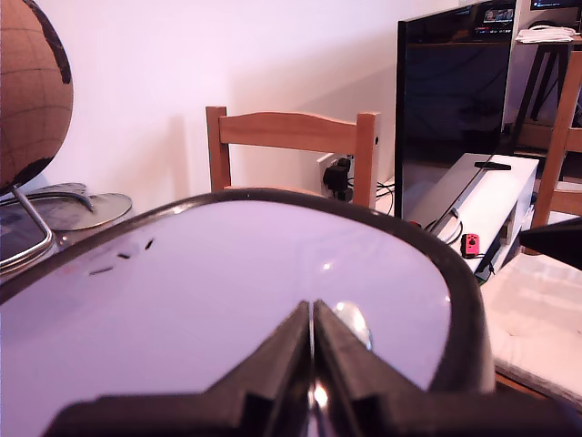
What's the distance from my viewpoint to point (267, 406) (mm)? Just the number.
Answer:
71
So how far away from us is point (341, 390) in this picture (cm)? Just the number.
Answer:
8.3
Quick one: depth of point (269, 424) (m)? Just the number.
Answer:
0.071
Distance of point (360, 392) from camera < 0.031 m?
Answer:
No
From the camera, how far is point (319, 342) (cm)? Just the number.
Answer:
10.8
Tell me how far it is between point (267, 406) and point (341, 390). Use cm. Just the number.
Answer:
1.9
